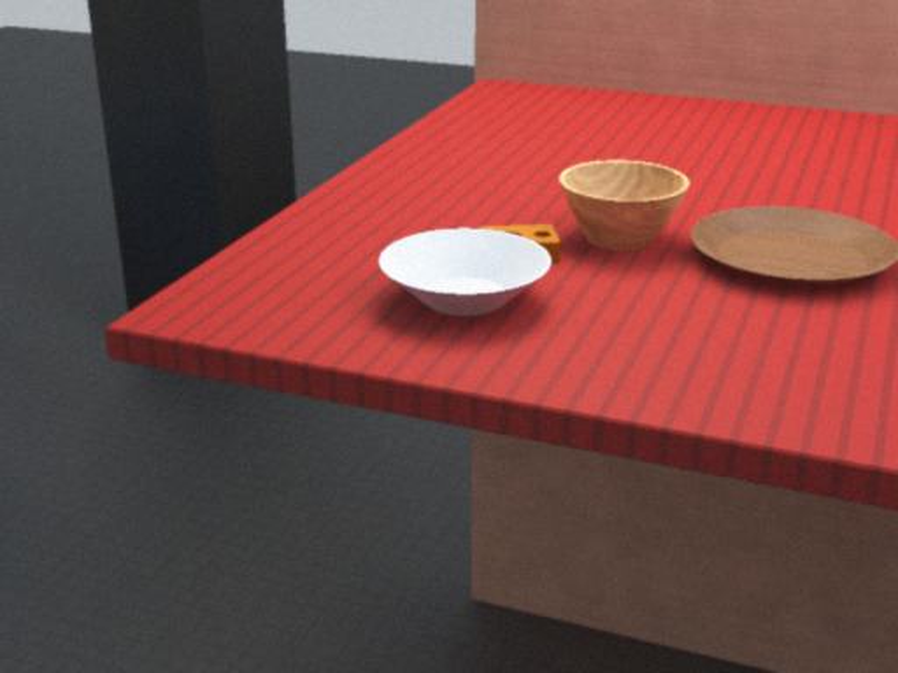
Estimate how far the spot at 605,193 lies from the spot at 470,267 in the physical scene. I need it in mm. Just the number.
198
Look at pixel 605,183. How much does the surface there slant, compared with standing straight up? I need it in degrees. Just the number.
24
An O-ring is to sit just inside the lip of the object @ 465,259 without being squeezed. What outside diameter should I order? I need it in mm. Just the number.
139
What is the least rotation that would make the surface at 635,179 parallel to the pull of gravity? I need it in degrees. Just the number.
22
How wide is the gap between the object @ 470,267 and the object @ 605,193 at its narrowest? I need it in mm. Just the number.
79
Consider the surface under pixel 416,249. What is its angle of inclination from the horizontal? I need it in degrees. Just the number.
44
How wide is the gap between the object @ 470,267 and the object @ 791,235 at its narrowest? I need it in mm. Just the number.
150
